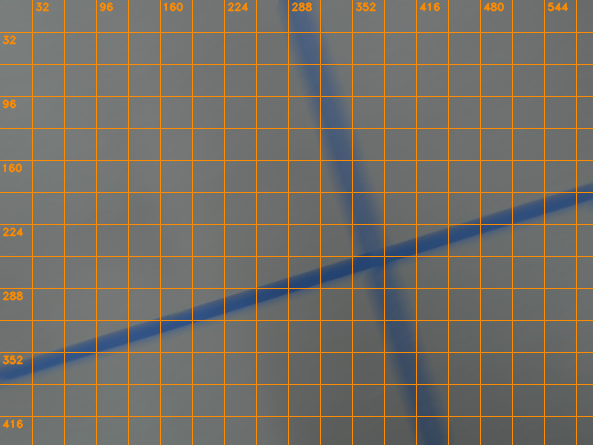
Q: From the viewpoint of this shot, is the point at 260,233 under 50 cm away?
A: yes
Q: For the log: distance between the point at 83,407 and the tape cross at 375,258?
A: 21.8 cm
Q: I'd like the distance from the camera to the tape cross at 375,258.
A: 31.3 cm
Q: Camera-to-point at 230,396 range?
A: 32.0 cm
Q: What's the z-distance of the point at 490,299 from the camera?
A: 31.3 cm
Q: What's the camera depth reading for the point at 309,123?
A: 31.1 cm
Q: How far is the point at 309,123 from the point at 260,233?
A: 7.7 cm
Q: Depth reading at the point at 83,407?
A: 32.3 cm
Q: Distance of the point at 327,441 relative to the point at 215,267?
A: 13.5 cm
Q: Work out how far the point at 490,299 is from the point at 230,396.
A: 17.9 cm
